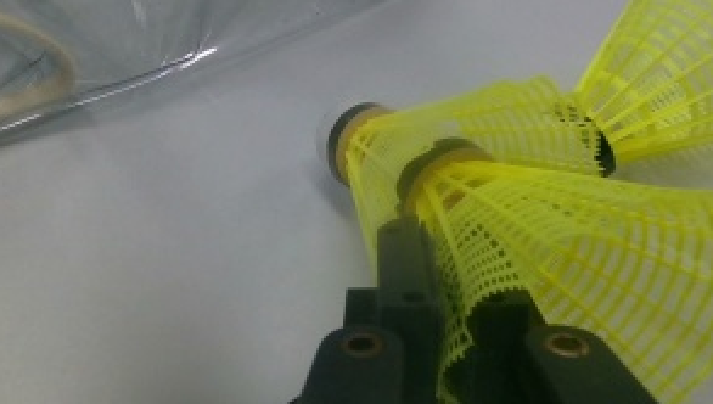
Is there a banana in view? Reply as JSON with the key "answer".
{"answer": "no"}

So how far away from us is the surface at (76, 332) in this picture?
It's about 147 millimeters away.

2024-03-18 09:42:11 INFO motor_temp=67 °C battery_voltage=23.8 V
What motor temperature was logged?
The logged motor temperature was 67 °C.

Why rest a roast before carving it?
Resting lets the juices settle back into the meat so that less runs out when it is cut.

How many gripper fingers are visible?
There are two gripper fingers visible.

How far is the surface at (329, 161) from where the picture was taken?
The camera is 162 millimeters from the surface at (329, 161).

Estimate the distance that separates the yellow shuttlecock at pixel (599, 266) and the surface at (536, 361).
Straight line: 59 millimeters.

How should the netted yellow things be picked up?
Gently, by the firm rounded base.

How far back from the lens is the yellow shuttlecock at pixel (599, 266)?
It's about 115 millimeters away.

